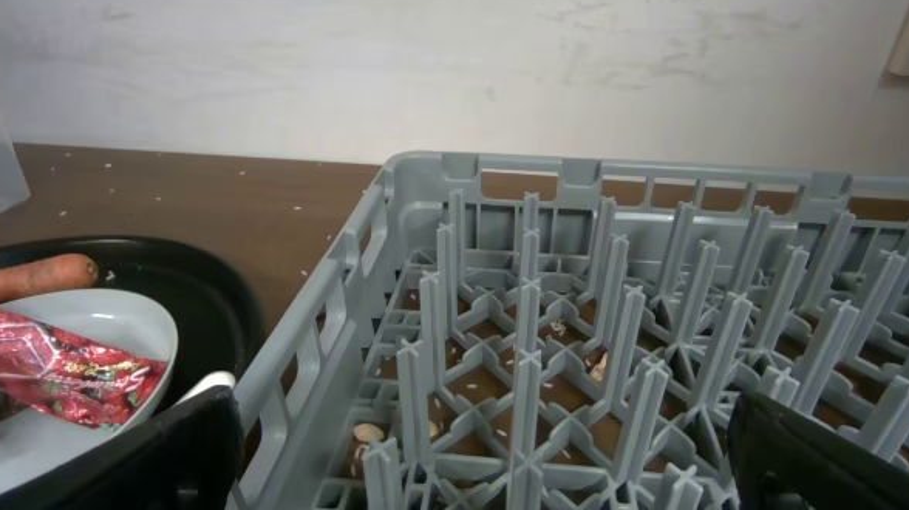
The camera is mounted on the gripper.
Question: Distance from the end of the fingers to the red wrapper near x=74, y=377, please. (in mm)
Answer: 318

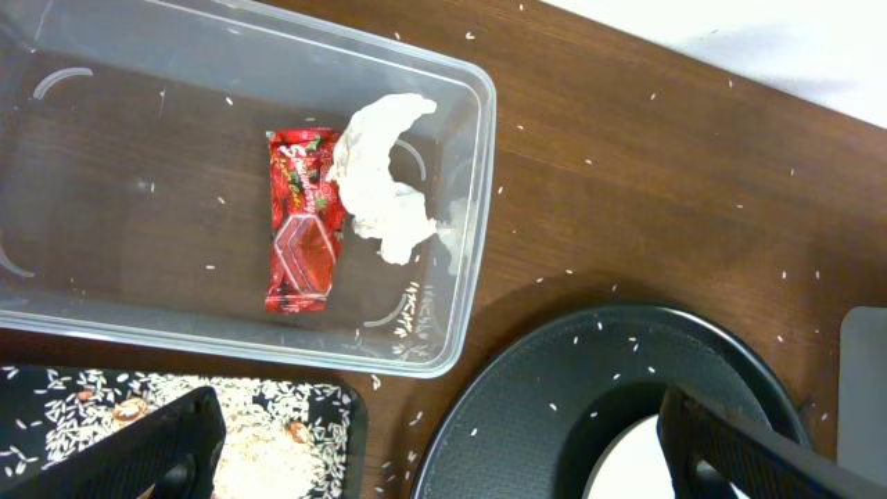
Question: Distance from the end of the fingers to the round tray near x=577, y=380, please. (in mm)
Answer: 296

